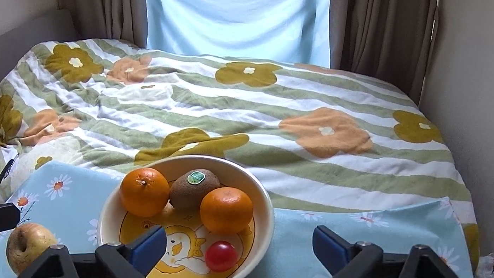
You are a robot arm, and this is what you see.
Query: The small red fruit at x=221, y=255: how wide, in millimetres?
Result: Roughly 34 millimetres.
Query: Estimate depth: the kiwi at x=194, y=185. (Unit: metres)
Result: Roughly 0.306 metres.
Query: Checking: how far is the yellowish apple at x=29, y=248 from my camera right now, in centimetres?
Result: Roughly 20.9 centimetres.
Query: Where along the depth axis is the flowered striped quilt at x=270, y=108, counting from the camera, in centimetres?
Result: Roughly 86.9 centimetres.
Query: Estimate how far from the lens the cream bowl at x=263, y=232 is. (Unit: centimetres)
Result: Roughly 27.2 centimetres.
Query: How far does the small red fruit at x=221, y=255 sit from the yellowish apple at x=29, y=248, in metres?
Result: Roughly 0.212 metres.
